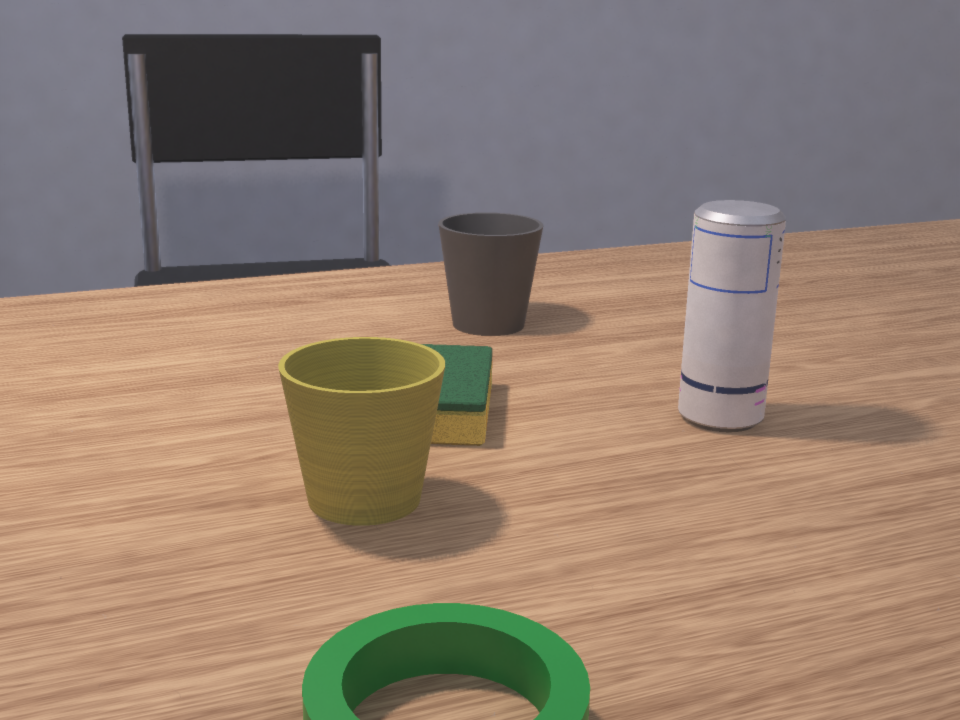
[request] Give me the depth of point column 90, row 642. Measure in meters. Round it.
[reply] 0.48
[request] how far away is the can at pixel column 730, row 314 from the camera in this shot
Measure in meters. Round it.
[reply] 0.67
[request] Is the cup at pixel column 362, row 430 located more distant from the camera compared to point column 540, row 657?
[reply] Yes
